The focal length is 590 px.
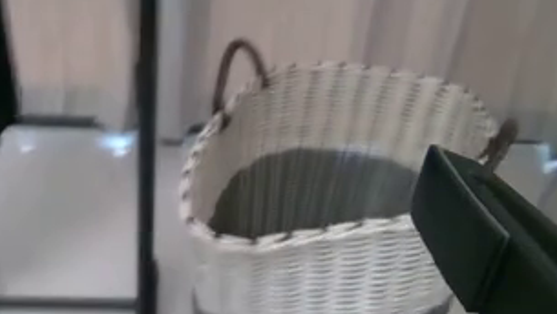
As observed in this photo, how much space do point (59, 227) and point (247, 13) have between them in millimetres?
723

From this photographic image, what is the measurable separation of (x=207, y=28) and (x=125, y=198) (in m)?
0.50

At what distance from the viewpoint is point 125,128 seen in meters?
1.56

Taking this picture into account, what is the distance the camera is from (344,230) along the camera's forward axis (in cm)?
57.6

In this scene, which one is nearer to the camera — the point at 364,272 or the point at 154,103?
the point at 364,272

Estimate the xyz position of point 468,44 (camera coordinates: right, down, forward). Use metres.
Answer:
(0.489, -0.296, 1.711)

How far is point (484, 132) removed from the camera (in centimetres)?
83.8

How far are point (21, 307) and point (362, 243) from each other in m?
0.69

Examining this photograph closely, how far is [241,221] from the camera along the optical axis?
0.91 metres

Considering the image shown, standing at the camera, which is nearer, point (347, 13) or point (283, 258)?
point (283, 258)

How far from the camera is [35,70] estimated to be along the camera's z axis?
4.972ft

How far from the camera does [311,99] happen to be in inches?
38.19

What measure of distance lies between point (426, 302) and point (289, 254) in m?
0.19

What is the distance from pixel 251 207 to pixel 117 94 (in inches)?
29.45

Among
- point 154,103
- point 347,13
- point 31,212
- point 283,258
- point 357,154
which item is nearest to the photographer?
point 283,258

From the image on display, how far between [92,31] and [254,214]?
2.699 feet

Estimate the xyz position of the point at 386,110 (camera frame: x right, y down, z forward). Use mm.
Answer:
(161, -72, 976)

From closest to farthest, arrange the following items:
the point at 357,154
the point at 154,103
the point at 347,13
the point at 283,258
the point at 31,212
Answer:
1. the point at 283,258
2. the point at 154,103
3. the point at 357,154
4. the point at 31,212
5. the point at 347,13

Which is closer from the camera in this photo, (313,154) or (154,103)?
(154,103)

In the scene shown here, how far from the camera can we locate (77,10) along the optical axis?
1467 mm

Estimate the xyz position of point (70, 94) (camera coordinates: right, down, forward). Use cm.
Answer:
(-56.8, -17.5, 155.3)

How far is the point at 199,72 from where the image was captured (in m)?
1.58

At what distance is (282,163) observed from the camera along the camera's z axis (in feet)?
3.25
